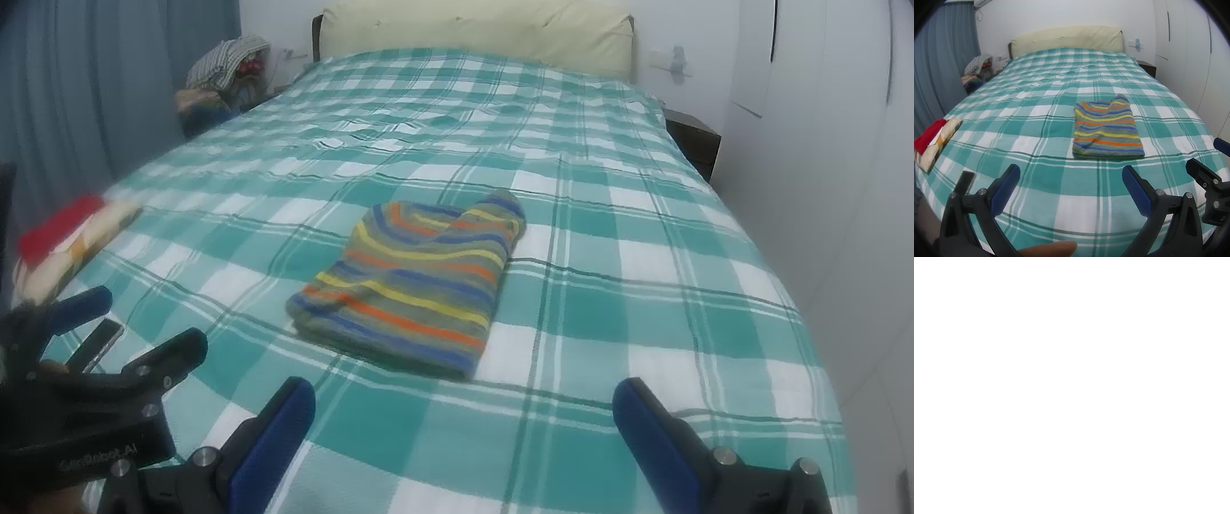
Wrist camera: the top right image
Measured in 3D, the distance from the folded striped garment located at (1105, 128) to the headboard located at (1068, 40) is 60.1 inches.
From where the picture was taken, the headboard located at (1068, 40) is about 50.3 inches away.
The depth of the spot at (984, 147) is 13.5 inches.
The folded striped garment located at (1105, 128) sits 12.8 inches from the camera.
The spot at (1155, 85) lies at a distance from the spot at (1024, 192) of about 32.7 inches.
Of the spot at (1012, 41) and the spot at (973, 155), the one nearer the lens is the spot at (973, 155).
